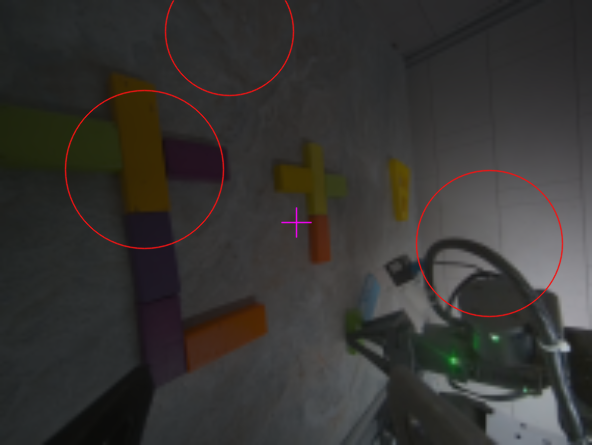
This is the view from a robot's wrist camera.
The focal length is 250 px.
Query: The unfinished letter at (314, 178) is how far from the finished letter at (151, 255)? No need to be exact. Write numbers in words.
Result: Two hundred twenty-four millimetres
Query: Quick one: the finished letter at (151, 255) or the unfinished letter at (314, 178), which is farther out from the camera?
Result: The unfinished letter
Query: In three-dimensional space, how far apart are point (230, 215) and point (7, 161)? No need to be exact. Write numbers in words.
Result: One hundred fifty-two millimetres
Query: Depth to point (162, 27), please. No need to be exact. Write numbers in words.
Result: Two hundred three millimetres
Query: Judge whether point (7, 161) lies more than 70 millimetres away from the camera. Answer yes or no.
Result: Yes
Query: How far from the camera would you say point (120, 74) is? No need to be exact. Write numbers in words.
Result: One hundred sixty-three millimetres
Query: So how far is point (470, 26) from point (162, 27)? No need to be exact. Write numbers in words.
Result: Seven hundred sixty-seven millimetres
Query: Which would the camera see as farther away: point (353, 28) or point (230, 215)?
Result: Point (353, 28)
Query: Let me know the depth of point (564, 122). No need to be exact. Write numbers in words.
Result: Six hundred fifteen millimetres
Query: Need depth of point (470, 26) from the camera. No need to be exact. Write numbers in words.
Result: Six hundred seventy-two millimetres
